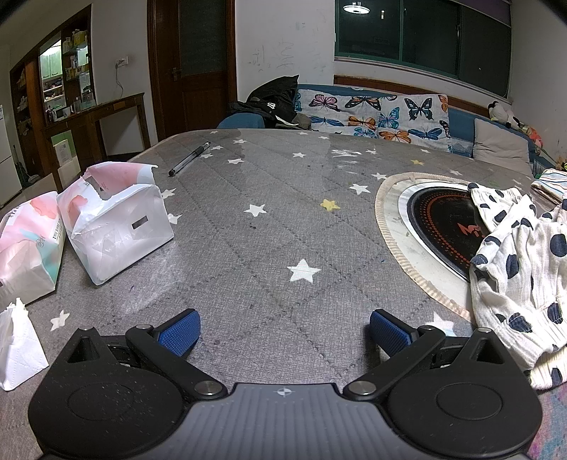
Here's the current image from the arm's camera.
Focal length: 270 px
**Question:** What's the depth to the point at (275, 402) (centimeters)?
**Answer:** 5.6 cm

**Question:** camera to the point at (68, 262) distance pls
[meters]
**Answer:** 0.193 m

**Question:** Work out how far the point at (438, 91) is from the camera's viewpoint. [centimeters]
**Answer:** 191.8 cm

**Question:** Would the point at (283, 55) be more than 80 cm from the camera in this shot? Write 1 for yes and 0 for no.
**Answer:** 1

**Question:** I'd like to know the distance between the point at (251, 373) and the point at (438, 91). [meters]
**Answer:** 2.821 m

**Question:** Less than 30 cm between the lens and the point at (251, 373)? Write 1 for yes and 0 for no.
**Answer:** 1

